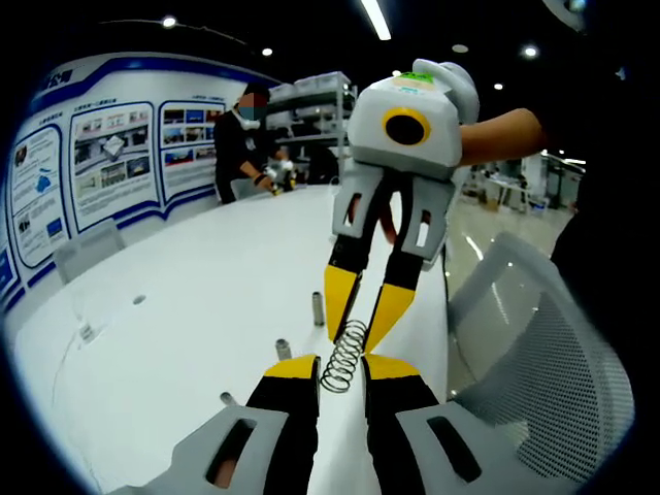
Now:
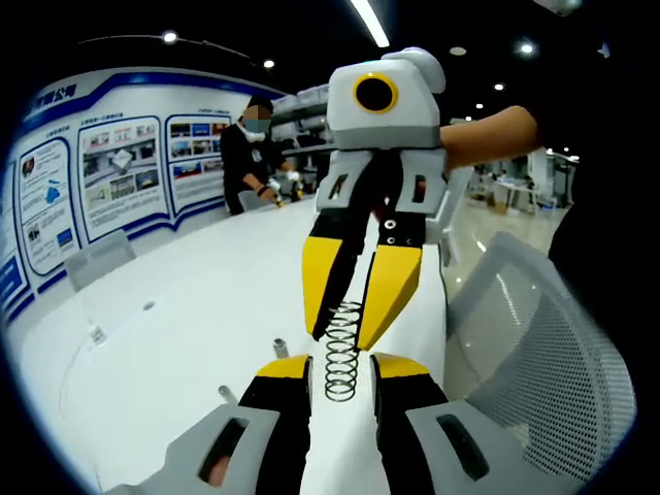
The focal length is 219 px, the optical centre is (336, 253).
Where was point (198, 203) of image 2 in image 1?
[189, 191]
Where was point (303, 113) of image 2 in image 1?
[299, 102]
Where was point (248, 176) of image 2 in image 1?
[244, 164]
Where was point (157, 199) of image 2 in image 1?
[147, 187]
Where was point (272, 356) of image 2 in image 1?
[275, 356]
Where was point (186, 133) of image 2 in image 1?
[179, 120]
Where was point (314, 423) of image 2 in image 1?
[320, 422]
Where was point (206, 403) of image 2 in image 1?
[204, 403]
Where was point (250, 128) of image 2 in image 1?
[245, 115]
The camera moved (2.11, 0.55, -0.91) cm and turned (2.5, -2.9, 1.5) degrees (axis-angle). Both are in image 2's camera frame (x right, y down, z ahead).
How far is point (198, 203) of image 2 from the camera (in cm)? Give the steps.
Same point in image 1: (189, 191)
Lens distortion: too large to triangulate
Estimated depth ≈ 207.8 cm
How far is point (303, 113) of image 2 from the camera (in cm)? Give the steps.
Same point in image 1: (299, 102)
Lens distortion: too large to triangulate
Estimated depth ≈ 238.9 cm
